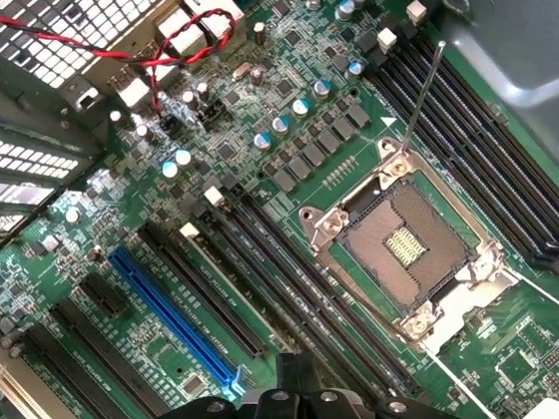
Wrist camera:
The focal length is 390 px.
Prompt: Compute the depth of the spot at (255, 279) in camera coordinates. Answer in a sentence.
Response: Relative to the camera, the spot at (255, 279) sits at a depth of 8.2 inches.

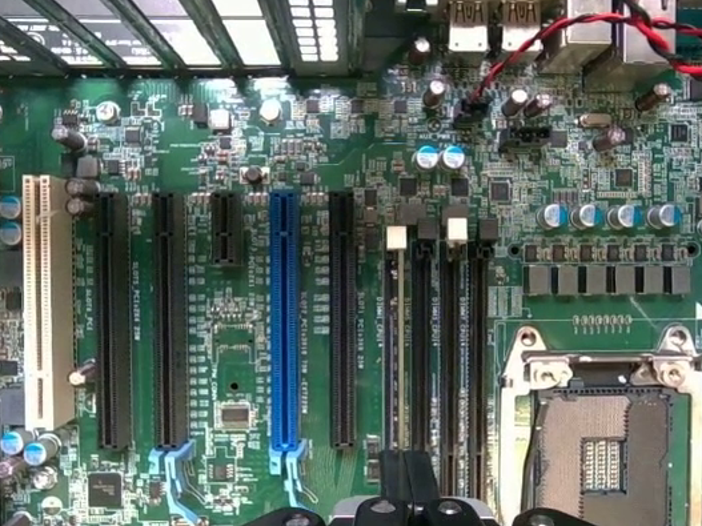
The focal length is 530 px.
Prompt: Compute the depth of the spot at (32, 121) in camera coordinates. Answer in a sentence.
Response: Relative to the camera, the spot at (32, 121) sits at a depth of 7.5 inches.

